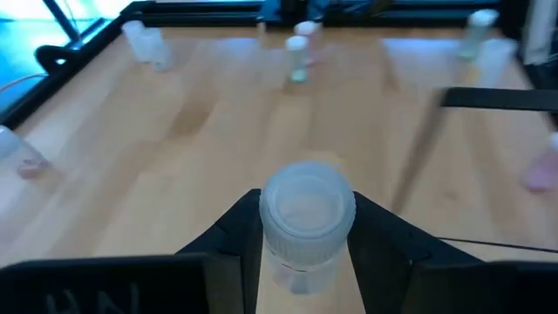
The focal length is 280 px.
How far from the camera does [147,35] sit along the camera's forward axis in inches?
17.81

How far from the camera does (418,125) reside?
13.66 inches

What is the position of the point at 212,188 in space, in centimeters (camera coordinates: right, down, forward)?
(-7.7, 3.2, 31.5)

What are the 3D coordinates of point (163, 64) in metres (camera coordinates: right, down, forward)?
(-0.201, -0.161, 0.477)

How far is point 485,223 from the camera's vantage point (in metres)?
0.260

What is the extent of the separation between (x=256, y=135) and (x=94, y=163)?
0.688 feet

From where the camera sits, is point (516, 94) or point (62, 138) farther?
point (62, 138)

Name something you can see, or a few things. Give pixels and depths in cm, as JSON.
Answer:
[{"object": "whitish cap", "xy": [307, 214], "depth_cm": 9.0}]

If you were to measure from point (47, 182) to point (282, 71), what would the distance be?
35.0cm

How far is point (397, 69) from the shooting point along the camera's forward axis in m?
0.423

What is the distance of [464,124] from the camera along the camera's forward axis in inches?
13.43

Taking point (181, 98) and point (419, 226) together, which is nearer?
point (419, 226)

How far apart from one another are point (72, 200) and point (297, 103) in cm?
30.0

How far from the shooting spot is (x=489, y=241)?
25.0 centimetres

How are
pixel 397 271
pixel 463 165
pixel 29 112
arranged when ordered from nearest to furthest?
pixel 397 271, pixel 463 165, pixel 29 112

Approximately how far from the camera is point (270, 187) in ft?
0.320

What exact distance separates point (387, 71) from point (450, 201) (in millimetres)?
227

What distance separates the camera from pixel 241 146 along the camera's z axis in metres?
0.352
